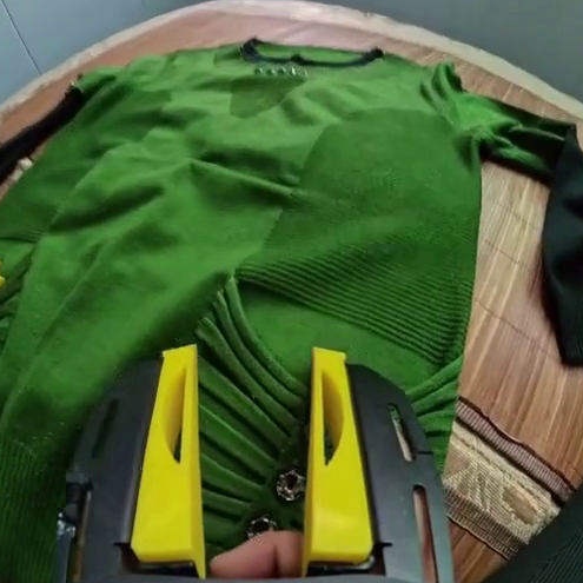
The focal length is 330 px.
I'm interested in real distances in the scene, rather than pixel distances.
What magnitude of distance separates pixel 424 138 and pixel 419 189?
105mm

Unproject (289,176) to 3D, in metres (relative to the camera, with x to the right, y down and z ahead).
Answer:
(-0.001, -0.114, 0.322)

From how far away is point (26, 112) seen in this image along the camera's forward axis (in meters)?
0.54

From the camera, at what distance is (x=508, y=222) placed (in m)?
0.30

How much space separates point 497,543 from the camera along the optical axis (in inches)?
6.10

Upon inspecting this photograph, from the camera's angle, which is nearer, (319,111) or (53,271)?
(53,271)

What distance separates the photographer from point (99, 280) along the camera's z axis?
0.806ft

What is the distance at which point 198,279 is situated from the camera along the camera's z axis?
0.24m

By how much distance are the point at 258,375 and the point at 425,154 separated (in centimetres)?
30.8

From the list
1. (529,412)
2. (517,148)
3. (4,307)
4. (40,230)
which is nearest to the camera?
(529,412)

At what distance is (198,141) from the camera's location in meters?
0.37

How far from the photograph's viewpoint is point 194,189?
1.008ft

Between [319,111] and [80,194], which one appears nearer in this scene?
[80,194]

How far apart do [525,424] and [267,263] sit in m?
0.23

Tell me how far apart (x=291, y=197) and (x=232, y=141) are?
11.9 cm

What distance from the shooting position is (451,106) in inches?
16.65

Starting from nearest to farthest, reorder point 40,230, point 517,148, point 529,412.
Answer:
point 529,412 < point 40,230 < point 517,148

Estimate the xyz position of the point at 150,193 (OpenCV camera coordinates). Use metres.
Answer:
(-0.130, -0.097, 0.294)

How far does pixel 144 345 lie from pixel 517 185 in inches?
16.62

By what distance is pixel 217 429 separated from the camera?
0.621ft

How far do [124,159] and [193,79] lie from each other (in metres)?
0.26

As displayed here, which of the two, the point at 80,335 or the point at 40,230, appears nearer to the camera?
the point at 80,335

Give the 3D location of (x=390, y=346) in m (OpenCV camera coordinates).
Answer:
(0.069, 0.036, 0.223)
